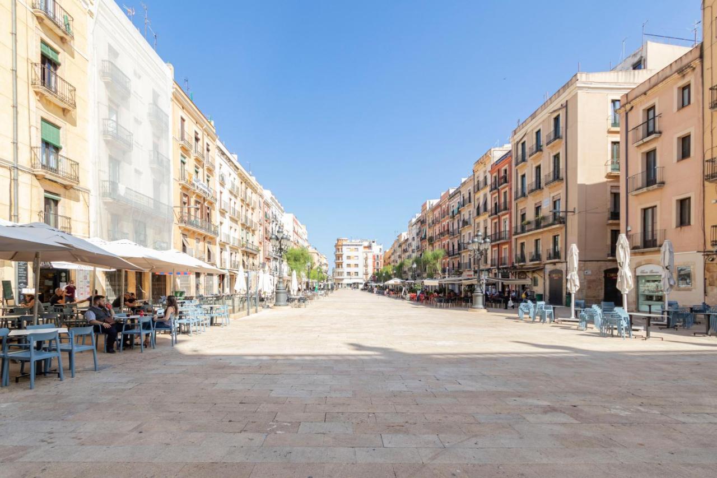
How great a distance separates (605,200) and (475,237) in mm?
8617

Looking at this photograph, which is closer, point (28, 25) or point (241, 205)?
point (28, 25)

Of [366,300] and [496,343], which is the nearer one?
[496,343]

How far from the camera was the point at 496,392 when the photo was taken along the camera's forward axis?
568 cm

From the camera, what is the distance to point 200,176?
31359 millimetres

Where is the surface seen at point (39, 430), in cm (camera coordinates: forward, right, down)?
(416, -334, 201)

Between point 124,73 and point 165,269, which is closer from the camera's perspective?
point 165,269

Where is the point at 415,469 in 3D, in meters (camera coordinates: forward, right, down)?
(3.39, 0.49, 1.97)

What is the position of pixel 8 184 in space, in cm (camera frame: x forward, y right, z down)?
(1366, -1204, -187)

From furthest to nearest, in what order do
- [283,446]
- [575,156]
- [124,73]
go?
[575,156], [124,73], [283,446]

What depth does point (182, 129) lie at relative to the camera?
28328 mm

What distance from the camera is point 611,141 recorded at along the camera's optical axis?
2503cm

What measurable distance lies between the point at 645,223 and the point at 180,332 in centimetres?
2209

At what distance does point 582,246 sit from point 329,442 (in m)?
25.3

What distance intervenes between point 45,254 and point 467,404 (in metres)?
9.48

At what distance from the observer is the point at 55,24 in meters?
15.6

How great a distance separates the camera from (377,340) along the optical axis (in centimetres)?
1065

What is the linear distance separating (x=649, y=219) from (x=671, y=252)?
8.01m

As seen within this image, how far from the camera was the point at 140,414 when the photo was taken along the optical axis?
4633 mm

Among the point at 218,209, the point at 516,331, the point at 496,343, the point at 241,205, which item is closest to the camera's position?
the point at 496,343

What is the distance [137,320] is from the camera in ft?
31.5

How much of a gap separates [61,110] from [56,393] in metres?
15.3

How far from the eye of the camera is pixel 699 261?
16625 mm
